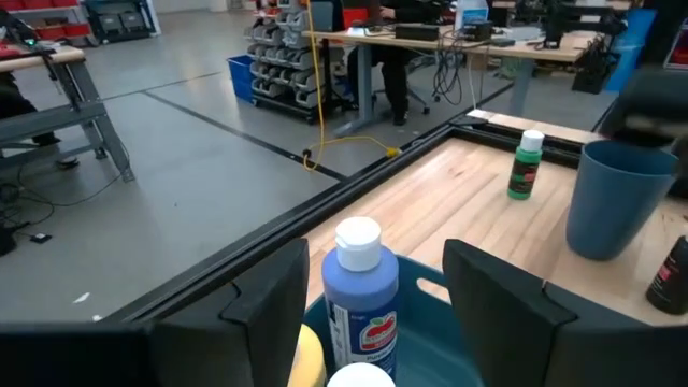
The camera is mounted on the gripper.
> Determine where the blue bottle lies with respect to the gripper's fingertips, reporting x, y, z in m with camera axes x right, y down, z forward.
(-0.002, 0.036, 0.095)
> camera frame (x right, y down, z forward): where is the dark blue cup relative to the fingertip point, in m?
(0.265, -0.016, 0.239)
